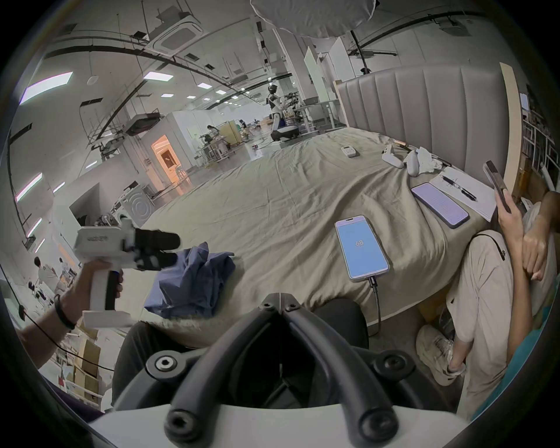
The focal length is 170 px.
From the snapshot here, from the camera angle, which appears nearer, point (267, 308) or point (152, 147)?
point (267, 308)

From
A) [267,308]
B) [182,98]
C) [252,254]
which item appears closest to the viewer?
[267,308]

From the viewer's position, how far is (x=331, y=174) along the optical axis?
54.9cm

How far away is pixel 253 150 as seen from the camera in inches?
178.78

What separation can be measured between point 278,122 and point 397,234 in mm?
4223

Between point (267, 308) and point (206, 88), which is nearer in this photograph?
point (267, 308)

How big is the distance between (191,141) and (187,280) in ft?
25.511

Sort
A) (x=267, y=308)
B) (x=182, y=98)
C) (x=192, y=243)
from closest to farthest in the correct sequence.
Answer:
(x=267, y=308)
(x=192, y=243)
(x=182, y=98)

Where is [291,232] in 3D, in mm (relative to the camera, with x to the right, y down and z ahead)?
(26, 21, 395)

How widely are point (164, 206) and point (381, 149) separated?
5.313 ft

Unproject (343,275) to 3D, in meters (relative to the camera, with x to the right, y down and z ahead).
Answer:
(0.107, 0.087, 0.260)

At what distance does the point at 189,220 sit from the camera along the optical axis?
0.699m

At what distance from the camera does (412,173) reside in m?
0.380

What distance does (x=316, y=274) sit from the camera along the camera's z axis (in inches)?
11.09

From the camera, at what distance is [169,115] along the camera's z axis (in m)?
5.054

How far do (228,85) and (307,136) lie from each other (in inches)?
206.68

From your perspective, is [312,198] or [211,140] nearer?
[312,198]

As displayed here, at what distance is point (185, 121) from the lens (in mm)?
5719

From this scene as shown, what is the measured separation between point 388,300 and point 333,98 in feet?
13.275

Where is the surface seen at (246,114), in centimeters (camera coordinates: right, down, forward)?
(-150.6, -482.8, 615.1)

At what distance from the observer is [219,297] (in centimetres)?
31.1

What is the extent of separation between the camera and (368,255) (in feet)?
0.860

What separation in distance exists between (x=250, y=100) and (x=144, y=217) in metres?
6.500
